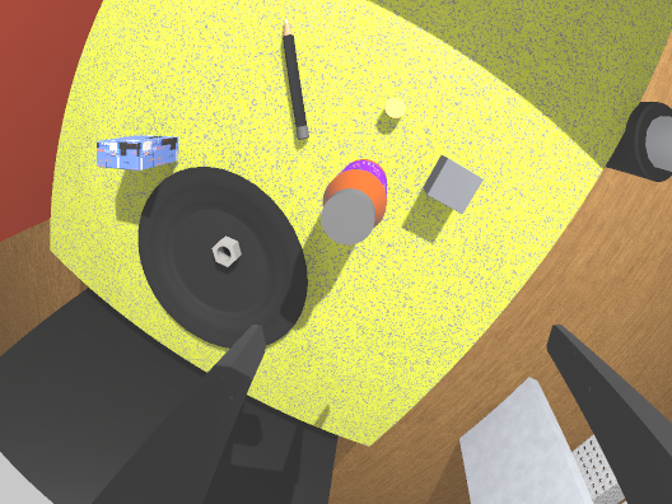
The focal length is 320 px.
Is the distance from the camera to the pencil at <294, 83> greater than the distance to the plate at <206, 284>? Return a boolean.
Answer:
False
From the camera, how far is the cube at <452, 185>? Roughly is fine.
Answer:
Depth: 24 centimetres.
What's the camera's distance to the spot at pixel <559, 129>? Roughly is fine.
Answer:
Depth: 24 centimetres.
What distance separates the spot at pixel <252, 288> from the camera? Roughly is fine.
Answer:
Approximately 35 centimetres.
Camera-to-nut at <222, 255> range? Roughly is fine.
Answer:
Roughly 33 centimetres.
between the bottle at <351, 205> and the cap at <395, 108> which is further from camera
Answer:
The cap, I'd say.
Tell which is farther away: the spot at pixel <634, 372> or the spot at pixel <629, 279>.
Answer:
The spot at pixel <634, 372>, it's more distant.
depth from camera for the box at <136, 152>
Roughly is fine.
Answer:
About 24 centimetres.
